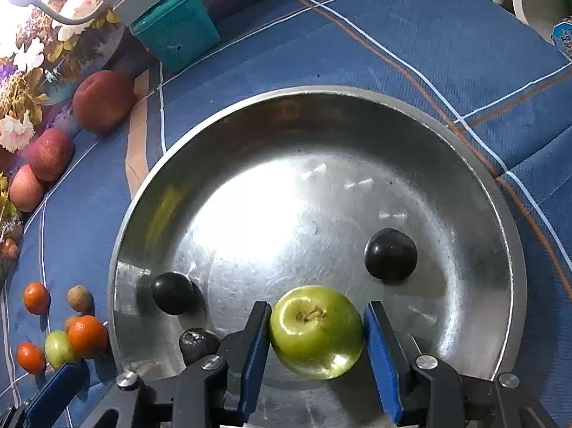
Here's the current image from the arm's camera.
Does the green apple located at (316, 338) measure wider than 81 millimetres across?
no
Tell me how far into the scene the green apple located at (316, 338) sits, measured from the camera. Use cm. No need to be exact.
10 centimetres
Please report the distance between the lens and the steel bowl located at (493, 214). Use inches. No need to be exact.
5 inches
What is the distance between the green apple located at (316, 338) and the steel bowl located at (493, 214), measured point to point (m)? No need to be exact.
0.10 metres
